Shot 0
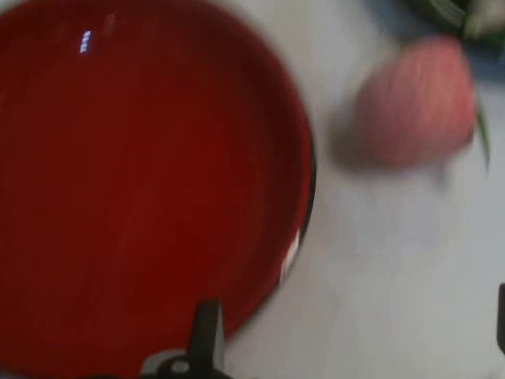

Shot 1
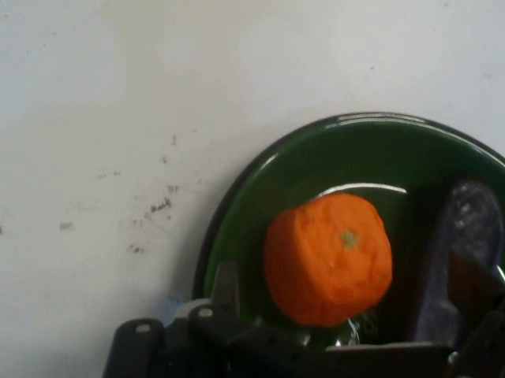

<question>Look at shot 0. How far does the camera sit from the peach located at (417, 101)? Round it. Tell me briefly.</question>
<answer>0.35 meters, roughly.</answer>
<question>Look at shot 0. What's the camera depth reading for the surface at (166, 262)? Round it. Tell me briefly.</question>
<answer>0.37 meters from the camera.</answer>
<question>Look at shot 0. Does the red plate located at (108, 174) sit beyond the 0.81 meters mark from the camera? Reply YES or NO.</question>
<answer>NO</answer>
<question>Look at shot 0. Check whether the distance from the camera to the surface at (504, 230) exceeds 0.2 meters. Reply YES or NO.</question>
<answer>YES</answer>
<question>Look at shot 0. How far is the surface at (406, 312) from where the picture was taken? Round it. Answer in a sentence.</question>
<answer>I'd estimate 0.37 meters.</answer>
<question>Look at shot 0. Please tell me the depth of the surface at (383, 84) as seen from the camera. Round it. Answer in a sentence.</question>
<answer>I'd say 0.36 meters.</answer>
